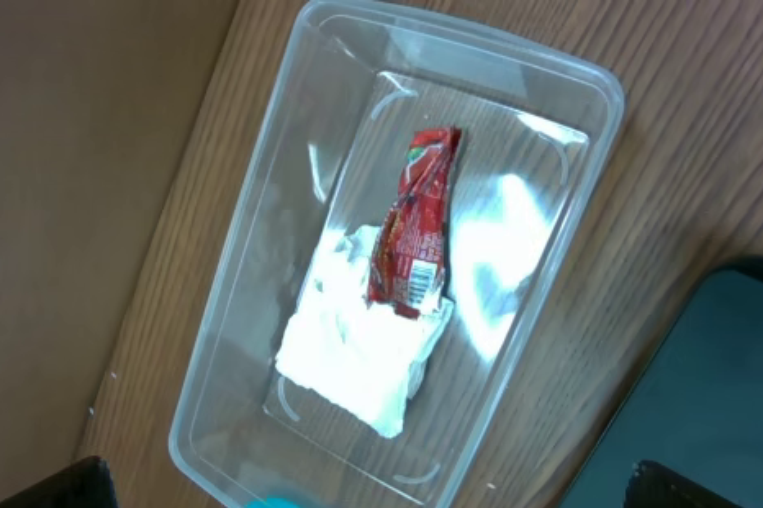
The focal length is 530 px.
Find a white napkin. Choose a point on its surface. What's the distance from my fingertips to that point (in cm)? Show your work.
Where the fingertips would meet: pixel (365, 488), depth ≈ 9.5 cm
White napkin: pixel (356, 349), depth ≈ 40.3 cm
Forward = object depth − fingertip depth = 40.3 − 9.5 = 30.8 cm
Right of the fingertips ≈ -0.8 cm
Down from the fingertips ≈ 0.8 cm
Total distance = √(forward² + right² + down²) = √(30.8² + (-0.8)² + 0.8²) = 30.8 cm
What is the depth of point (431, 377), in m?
0.392
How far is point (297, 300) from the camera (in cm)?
42.4
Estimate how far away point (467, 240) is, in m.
0.373
